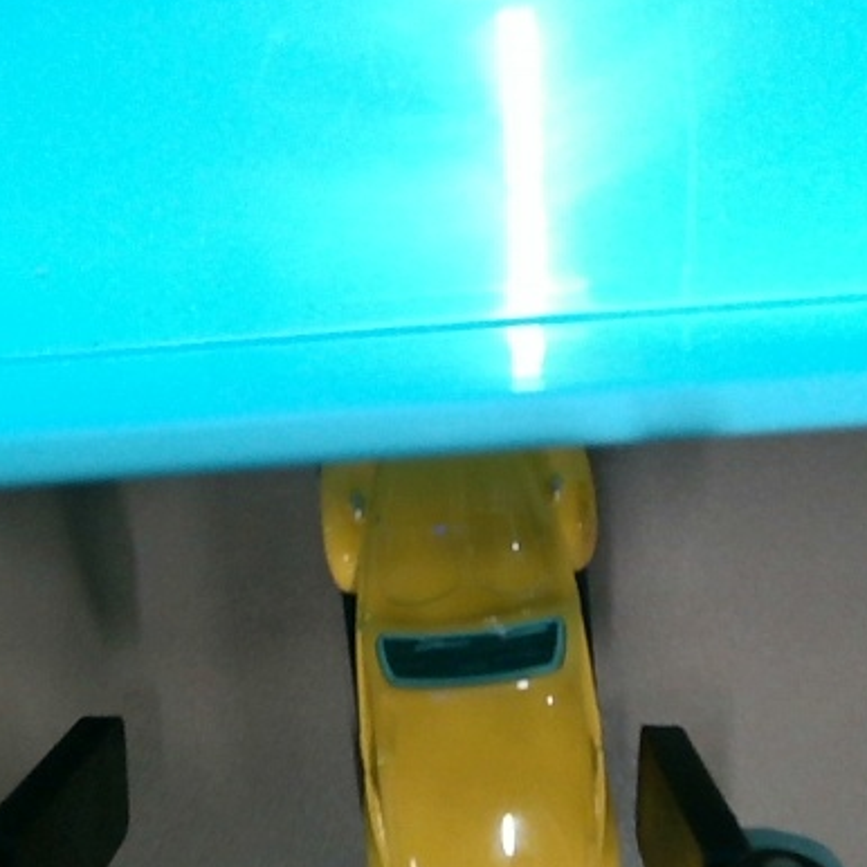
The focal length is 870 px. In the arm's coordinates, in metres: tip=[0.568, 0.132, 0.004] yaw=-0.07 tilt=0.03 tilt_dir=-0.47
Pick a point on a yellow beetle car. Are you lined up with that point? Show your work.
Yellow beetle car: pixel (454, 553)
Going straight down, the gripper lands at: (383, 774)
Gap right in the image ≈ 0.014 m
Gap up in the image ≈ 0.046 m
Image right, in the arm's axes = (cos(yaw), sin(yaw)) = (cos(-0.07), sin(-0.07)) = (0.998, -0.070)
Image up, in the arm's axes = (-sin(yaw), cos(yaw)) = (0.070, 0.998)
Move = gap right × image right + gap up × image up = 0.014 × (0.998, -0.070) + 0.046 × (0.070, 0.998) = (0.017, 0.045) m
Goal = tip + move = (0.568, 0.132) + (0.017, 0.045) = (0.585, 0.177) m
Distance to move = √(0.017² + 0.045²) = 0.048 m
Lined up (within 0.02 m)? 0.048 ≥ 0.02, so no
